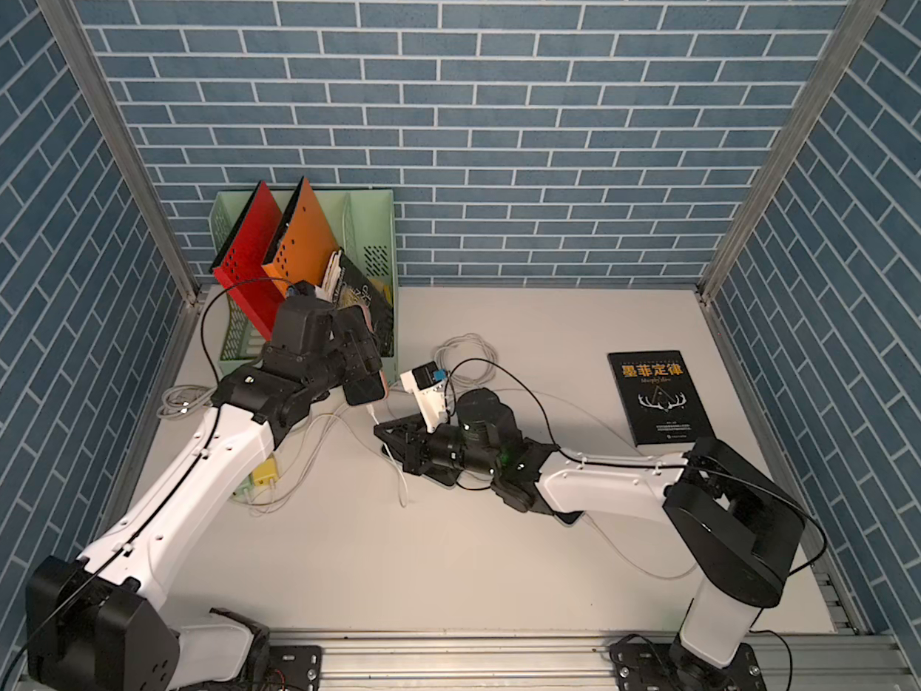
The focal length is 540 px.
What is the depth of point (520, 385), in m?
0.815
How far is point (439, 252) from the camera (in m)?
1.192
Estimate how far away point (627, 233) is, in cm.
115.5
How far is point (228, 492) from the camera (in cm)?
50.8
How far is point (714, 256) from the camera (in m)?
1.207
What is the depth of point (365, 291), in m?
1.033
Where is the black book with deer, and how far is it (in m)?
(663, 378), 1.062 m
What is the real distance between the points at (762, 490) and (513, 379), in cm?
38.9
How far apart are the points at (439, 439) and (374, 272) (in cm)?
53.0
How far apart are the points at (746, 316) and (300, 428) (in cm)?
93.7
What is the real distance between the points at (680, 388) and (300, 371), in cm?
78.3
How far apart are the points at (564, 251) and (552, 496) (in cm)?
68.4
